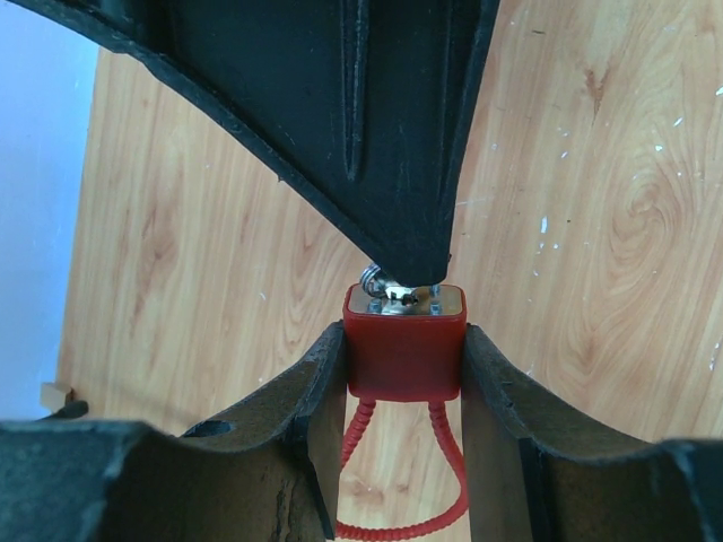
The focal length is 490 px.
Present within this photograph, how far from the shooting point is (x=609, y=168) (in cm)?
23.6

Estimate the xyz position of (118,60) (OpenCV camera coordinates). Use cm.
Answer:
(-23.8, -20.7, 50.6)

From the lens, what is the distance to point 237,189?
0.402 metres

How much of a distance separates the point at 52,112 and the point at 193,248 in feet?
0.805

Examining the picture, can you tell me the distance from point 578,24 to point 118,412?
1.688 feet

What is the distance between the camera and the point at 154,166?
0.470m

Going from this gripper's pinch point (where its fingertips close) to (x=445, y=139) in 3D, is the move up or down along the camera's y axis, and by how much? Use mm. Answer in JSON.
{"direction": "up", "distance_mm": 47}

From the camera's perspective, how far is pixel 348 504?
1.099ft

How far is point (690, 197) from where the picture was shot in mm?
214

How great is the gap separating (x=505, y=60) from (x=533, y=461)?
26.0 centimetres

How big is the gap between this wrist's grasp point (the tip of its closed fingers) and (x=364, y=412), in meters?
0.028

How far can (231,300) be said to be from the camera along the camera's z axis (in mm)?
405

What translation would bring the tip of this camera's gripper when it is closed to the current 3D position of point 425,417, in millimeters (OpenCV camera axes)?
(26, 72, 151)

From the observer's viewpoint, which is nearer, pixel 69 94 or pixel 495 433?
pixel 495 433

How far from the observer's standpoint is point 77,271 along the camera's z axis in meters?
0.551

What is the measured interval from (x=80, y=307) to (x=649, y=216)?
0.546 m

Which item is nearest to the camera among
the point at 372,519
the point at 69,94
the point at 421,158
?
the point at 421,158

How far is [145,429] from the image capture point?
0.038 meters

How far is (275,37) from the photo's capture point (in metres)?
0.090

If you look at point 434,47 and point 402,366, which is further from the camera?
point 402,366

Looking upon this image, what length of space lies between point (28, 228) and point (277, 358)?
1.147 feet

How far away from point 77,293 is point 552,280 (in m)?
0.503

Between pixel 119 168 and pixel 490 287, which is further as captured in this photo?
pixel 119 168

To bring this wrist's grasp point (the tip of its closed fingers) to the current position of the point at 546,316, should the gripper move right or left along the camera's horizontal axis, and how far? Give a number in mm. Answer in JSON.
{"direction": "right", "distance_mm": 85}

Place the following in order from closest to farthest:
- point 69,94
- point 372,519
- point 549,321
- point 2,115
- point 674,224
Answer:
1. point 674,224
2. point 549,321
3. point 372,519
4. point 2,115
5. point 69,94

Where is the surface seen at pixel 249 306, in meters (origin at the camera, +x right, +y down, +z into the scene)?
(-0.087, 0.028, 0.393)

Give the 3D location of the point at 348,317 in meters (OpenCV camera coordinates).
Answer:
(-0.003, 0.013, 0.131)
